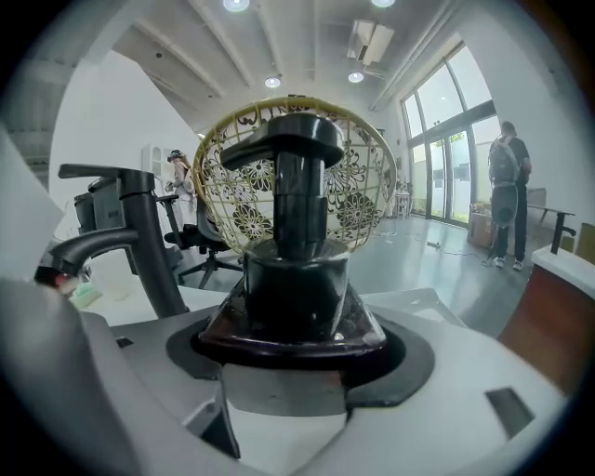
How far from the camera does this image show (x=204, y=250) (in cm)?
107.4

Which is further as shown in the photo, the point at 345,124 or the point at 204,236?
the point at 204,236

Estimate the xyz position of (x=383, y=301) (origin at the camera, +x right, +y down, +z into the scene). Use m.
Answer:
(0.110, 0.084, 0.150)

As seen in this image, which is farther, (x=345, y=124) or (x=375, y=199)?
(x=375, y=199)

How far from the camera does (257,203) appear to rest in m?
0.24

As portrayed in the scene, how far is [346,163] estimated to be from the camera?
7.96 inches

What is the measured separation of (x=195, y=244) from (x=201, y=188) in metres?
0.75

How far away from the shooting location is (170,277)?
12.7 cm

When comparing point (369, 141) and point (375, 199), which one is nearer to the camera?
point (369, 141)

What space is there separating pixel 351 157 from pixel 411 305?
225 millimetres

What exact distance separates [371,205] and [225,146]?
0.937 ft

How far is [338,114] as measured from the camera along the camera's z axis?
0.16 m

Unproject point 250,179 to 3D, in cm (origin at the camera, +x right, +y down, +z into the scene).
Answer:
(-7.6, -9.2, 22.1)

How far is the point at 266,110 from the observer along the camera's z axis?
6.21 inches

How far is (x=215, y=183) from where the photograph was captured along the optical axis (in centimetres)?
24.3

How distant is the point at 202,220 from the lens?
780mm

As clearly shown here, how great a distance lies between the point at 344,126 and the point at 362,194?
120 millimetres

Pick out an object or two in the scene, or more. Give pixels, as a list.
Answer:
- pump bottle (295, 279)
